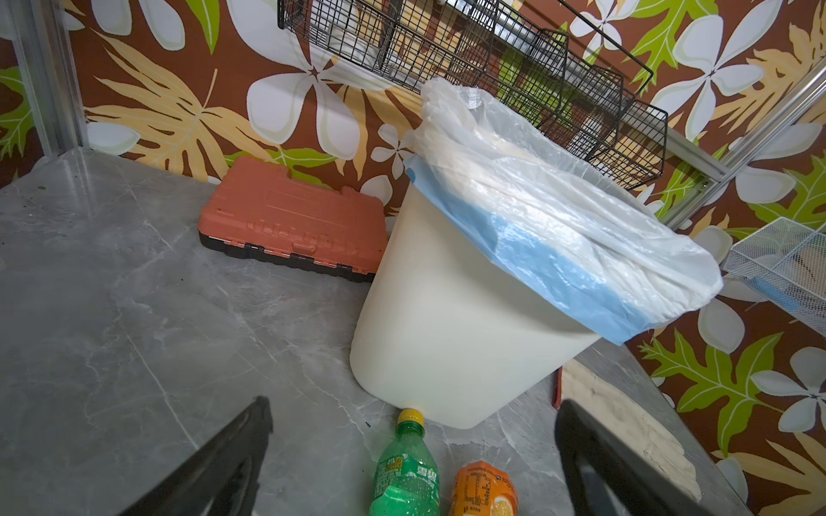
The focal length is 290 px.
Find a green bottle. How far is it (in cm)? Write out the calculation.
Location: (405, 482)
Edge pixels: (378, 462), (435, 462)
Apparent size = 435 - 378 = 57 px
Physical size ≈ 5.4 cm
Depth = focal length · physical size / apparent size = 290 · 5.4 / 57 = 27.5 cm
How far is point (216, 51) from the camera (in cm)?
42.0
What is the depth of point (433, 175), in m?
0.179
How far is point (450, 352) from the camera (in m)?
0.271
